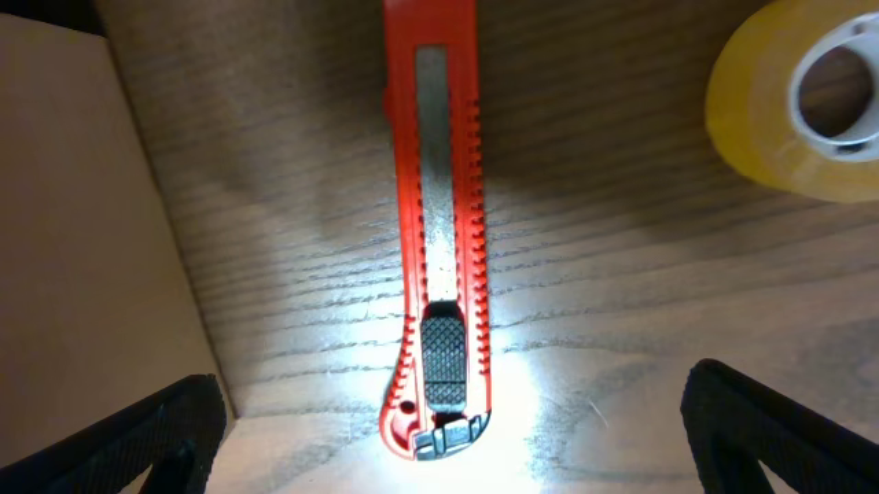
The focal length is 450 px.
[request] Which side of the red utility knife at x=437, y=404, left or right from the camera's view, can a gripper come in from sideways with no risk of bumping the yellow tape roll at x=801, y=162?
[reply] Left
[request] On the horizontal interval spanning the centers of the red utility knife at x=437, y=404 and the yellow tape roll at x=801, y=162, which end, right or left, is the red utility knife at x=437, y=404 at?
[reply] Left
